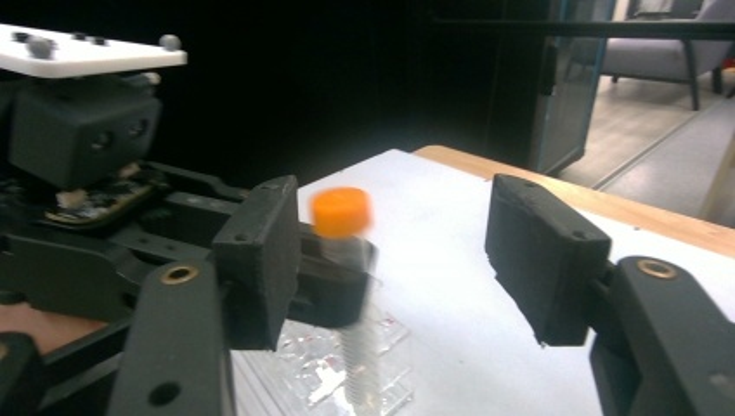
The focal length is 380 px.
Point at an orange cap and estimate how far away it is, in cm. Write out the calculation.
Location: (340, 203)
Endpoints: (312, 212), (370, 212)
Span in pixels = 370 - 312 = 58 px
Physical span: about 2.0 cm
Distance = focal length * physical span / span in pixels = 380 * 2.0 / 58 = 13.1 cm
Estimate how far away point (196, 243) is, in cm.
16.5
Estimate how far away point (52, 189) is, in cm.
13.4
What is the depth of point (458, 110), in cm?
151.5
